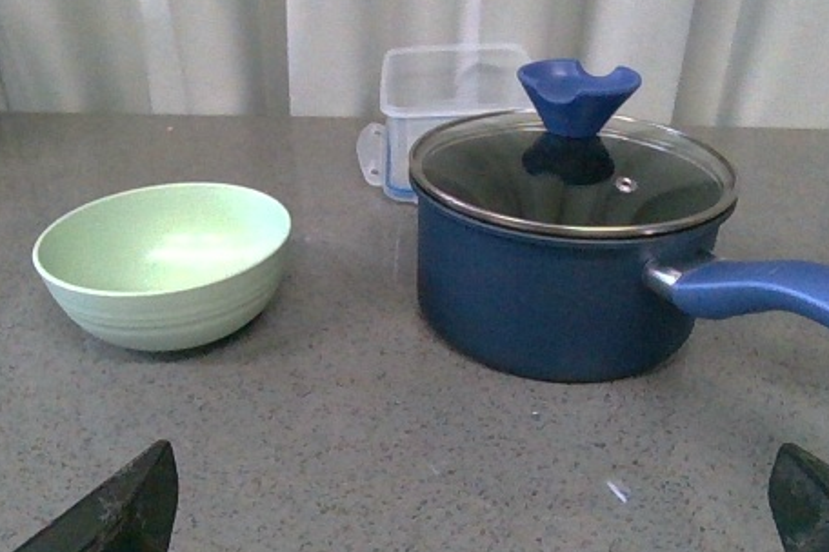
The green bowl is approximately 12.2 cm in width.
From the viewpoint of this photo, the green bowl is 43.8 cm away.
